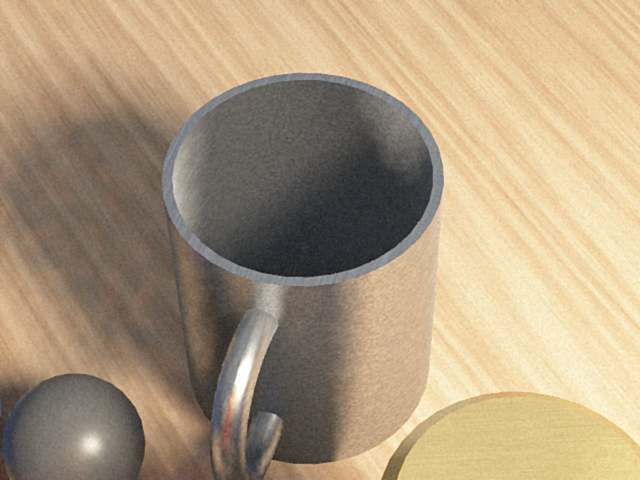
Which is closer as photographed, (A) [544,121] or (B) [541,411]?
(B) [541,411]

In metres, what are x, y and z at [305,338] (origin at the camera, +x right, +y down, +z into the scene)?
(-0.004, 0.027, 0.423)

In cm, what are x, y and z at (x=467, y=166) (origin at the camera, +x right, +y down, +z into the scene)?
(5.4, -2.7, 55.4)

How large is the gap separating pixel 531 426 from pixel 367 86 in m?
0.14

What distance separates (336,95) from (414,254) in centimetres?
6.4

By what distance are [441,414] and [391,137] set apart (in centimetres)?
12.9

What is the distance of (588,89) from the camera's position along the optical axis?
0.58 metres

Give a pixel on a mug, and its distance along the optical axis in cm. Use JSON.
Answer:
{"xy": [304, 215], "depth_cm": 50.1}

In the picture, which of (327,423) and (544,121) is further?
(544,121)

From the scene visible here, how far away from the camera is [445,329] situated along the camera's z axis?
1.669 ft

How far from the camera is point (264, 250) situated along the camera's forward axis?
51.1 cm

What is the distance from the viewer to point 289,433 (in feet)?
1.52

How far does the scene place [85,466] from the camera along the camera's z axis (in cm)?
43.8

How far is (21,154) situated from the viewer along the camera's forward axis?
1.837 ft

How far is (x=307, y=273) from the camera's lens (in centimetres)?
51.9

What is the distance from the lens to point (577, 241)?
53.1cm

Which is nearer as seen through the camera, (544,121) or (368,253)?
(368,253)

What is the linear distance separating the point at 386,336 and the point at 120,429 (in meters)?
0.08
